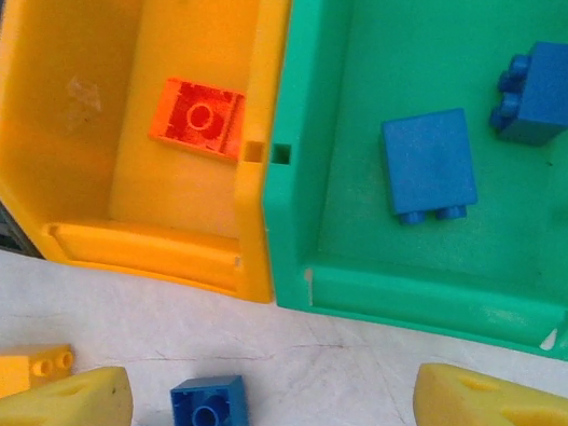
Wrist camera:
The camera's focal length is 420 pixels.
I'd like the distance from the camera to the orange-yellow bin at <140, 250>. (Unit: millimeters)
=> 189 mm.
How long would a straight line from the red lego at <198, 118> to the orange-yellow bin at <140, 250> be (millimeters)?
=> 72 mm.
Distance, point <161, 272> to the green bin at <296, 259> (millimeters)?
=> 73 mm.
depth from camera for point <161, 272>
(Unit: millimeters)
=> 195 mm.
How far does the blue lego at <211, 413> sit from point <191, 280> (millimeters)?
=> 69 mm.
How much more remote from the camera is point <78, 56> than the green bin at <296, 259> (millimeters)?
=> 42 mm.
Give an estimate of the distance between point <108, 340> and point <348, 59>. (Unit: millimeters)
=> 202 mm.
